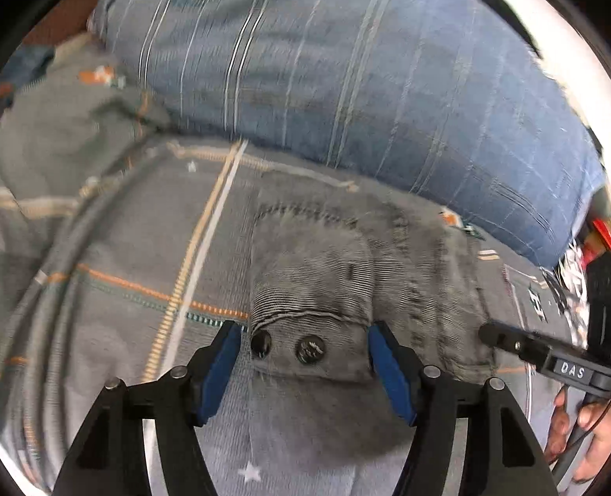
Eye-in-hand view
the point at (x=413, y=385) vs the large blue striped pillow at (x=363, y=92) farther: large blue striped pillow at (x=363, y=92)
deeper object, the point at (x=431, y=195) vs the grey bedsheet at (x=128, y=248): point at (x=431, y=195)
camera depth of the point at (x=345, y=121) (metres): 0.254
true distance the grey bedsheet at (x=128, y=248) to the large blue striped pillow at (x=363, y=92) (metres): 0.286
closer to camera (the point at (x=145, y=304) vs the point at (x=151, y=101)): point at (x=145, y=304)
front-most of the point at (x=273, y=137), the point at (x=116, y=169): point at (x=116, y=169)
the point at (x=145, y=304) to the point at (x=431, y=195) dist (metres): 0.379
